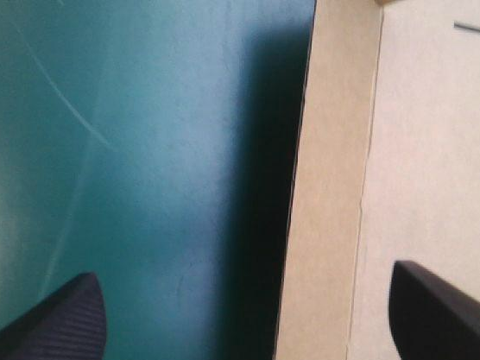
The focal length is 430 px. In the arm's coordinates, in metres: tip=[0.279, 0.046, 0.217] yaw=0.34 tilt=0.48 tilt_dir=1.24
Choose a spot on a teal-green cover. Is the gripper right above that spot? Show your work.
Teal-green cover: at (142, 173)
Going straight down, the gripper lands at: (168, 240)
Error right in the image ≈ -0.015 m
Error up in the image ≈ 0.042 m
Image right, in the arm's axes = (cos(yaw), sin(yaw)) = (cos(0.34), sin(0.34)) = (0.943, 0.333)
Image up, in the arm's axes = (-sin(yaw), cos(yaw)) = (-0.333, 0.943)
Move = error right * image right + error up * image up = -0.015 * (0.943, 0.333) + 0.042 * (-0.333, 0.943) = (-0.028, 0.035) m
Goal = tip + move = (0.279, 0.046) + (-0.028, 0.035) = (0.251, 0.081) m
Length of the move = sqrt((-0.028)^2 + 0.035^2) = 0.045 m
Lined up (within 0.02 m)? 0.045 >= 0.02, so no
